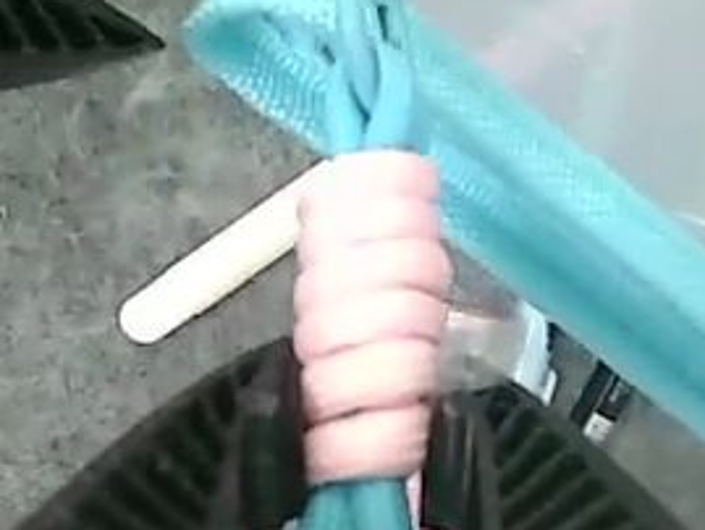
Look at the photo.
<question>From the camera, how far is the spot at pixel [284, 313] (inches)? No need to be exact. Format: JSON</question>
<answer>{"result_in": 11}</answer>
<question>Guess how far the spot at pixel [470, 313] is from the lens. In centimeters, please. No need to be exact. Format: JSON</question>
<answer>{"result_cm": 28}</answer>
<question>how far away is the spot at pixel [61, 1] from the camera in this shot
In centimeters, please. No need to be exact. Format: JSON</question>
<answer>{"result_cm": 14}</answer>
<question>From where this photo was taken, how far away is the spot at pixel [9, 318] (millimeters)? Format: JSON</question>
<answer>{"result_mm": 277}</answer>
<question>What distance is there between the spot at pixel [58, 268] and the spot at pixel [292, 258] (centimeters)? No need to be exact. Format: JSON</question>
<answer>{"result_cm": 5}</answer>
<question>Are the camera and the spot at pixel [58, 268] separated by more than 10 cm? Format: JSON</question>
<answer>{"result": true}</answer>
